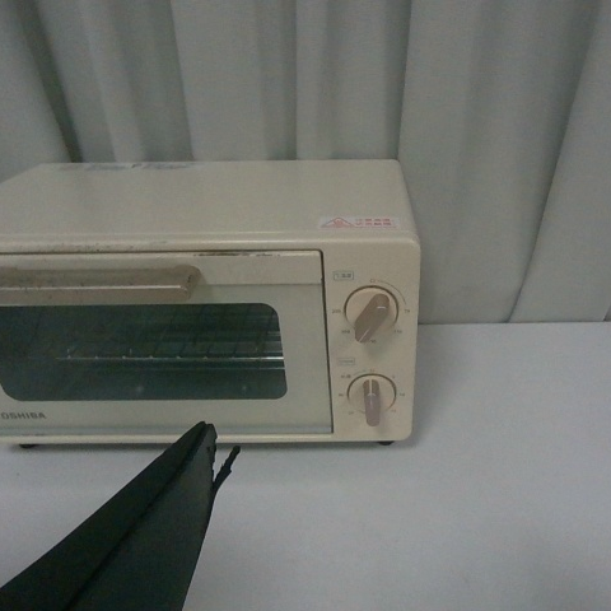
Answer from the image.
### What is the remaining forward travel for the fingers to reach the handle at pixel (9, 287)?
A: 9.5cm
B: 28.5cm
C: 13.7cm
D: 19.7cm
D

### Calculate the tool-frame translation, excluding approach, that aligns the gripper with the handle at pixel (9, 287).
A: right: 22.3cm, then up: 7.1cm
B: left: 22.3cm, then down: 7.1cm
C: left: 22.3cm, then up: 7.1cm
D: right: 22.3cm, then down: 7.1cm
B

